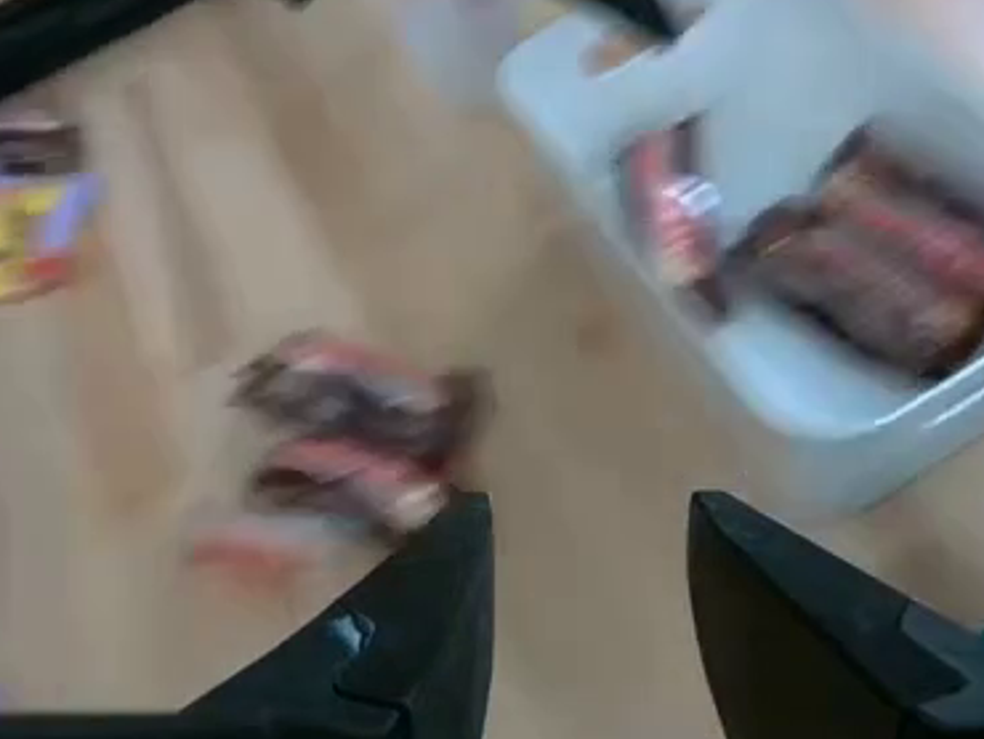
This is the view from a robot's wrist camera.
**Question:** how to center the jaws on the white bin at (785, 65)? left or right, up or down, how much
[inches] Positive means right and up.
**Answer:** 3.8, 2.2

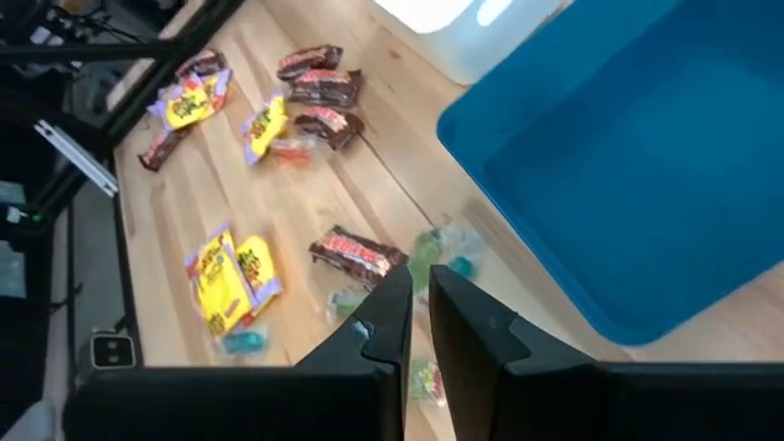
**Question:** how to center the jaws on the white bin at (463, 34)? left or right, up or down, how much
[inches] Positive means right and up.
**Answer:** 1.7, 3.1

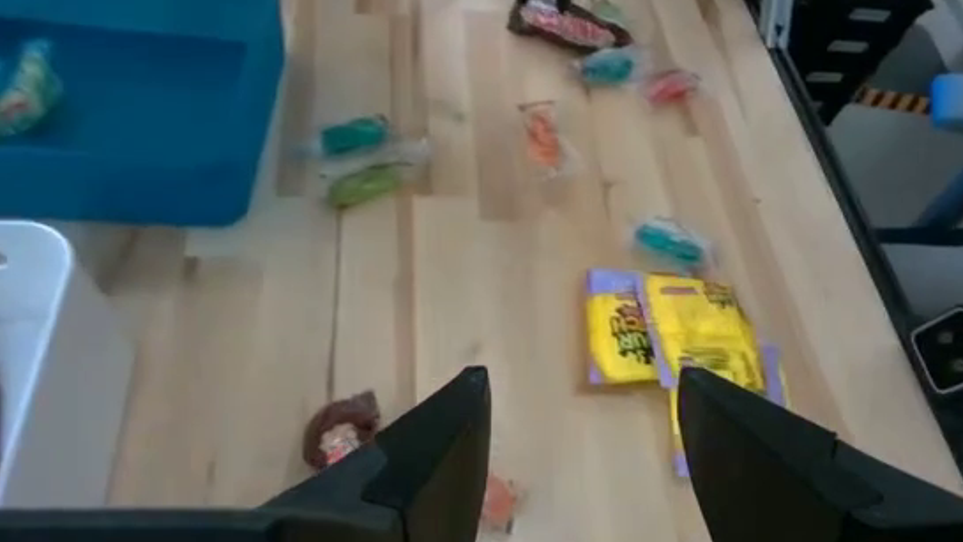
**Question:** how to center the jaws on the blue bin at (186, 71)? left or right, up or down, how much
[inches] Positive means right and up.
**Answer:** -10.0, 2.5

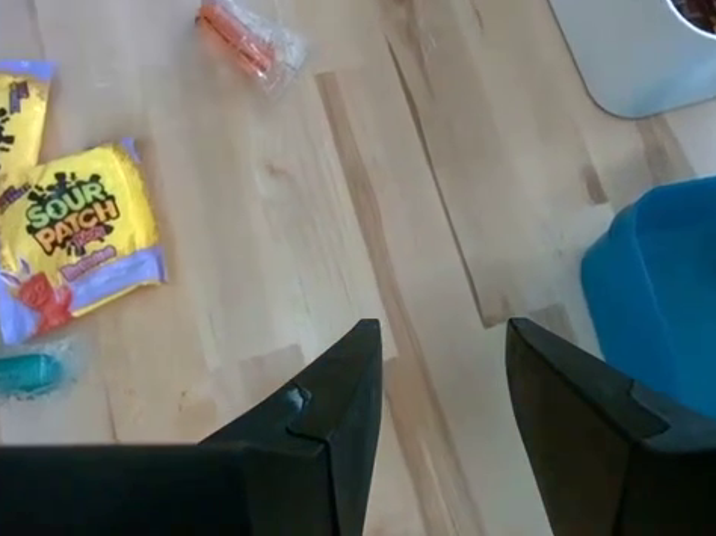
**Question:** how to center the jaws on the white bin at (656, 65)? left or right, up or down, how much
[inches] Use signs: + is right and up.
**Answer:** 4.0, 2.4

